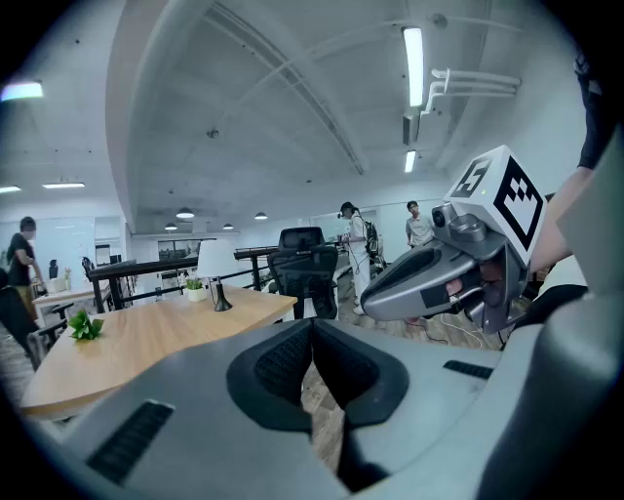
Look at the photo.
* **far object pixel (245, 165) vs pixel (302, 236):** pixel (245, 165)
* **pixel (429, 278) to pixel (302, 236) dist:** 1.0 m
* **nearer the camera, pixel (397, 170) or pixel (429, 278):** pixel (429, 278)
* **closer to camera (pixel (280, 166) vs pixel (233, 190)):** pixel (280, 166)
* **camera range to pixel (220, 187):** 5.3 m
